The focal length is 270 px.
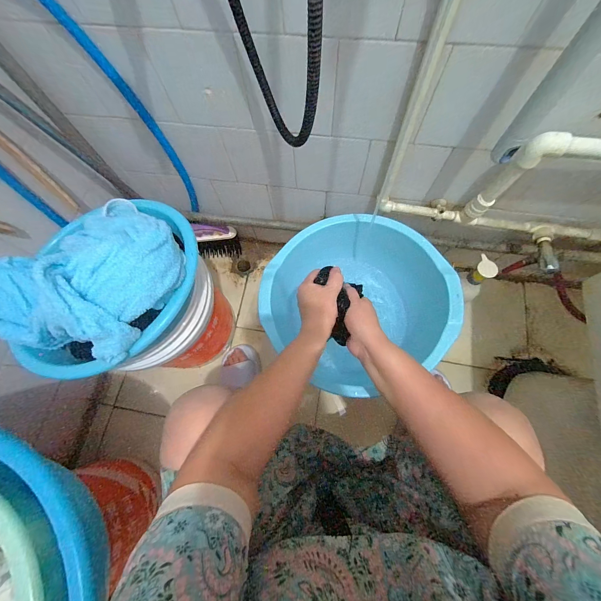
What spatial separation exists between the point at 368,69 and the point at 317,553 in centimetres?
61.7

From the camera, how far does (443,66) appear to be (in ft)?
1.231

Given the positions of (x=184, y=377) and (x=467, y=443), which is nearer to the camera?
(x=467, y=443)

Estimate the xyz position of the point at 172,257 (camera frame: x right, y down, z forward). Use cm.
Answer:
(-19.0, -6.4, 39.7)

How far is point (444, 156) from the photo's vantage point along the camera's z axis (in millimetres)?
516

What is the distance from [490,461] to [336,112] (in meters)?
0.540

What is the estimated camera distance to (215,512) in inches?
8.98

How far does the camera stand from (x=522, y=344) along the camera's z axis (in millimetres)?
811

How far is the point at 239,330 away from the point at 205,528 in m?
0.670

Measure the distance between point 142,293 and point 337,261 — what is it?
43.2cm

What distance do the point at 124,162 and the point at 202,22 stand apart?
410 mm

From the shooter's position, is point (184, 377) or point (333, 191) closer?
point (333, 191)

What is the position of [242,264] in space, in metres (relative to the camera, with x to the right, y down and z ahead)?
(-0.203, -0.125, 0.931)

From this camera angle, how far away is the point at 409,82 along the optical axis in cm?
39.7

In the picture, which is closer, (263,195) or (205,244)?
(263,195)

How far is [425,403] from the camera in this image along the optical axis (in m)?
0.315

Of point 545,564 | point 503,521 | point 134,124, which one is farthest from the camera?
point 134,124

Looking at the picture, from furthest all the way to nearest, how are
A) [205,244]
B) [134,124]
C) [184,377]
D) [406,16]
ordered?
[205,244] → [184,377] → [134,124] → [406,16]

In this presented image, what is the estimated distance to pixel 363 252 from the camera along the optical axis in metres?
0.622

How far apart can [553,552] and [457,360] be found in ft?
2.268

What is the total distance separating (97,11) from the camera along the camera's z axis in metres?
0.379

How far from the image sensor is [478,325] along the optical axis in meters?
0.835

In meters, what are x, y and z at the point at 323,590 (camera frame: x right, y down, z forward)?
(0.020, 0.245, 0.225)
